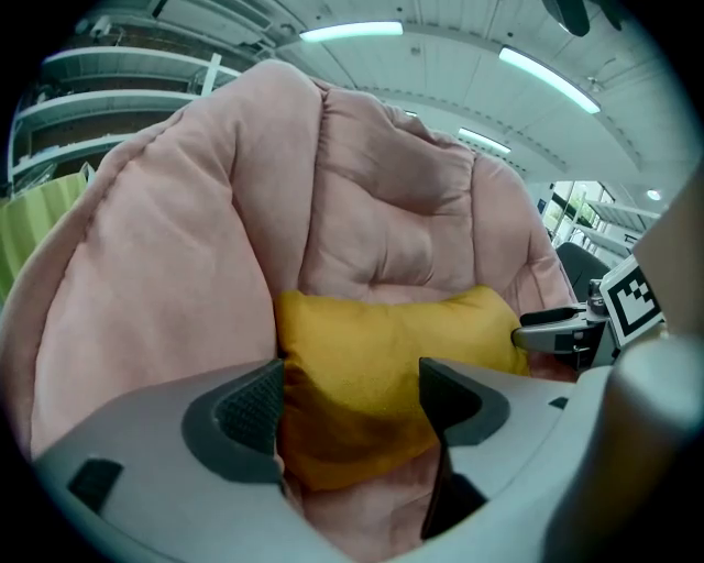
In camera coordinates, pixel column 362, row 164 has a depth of 22.7cm.
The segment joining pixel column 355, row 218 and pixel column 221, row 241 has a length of 18.0cm.
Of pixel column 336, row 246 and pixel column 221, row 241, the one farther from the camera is pixel column 336, row 246.
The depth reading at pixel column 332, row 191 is 22.1cm.
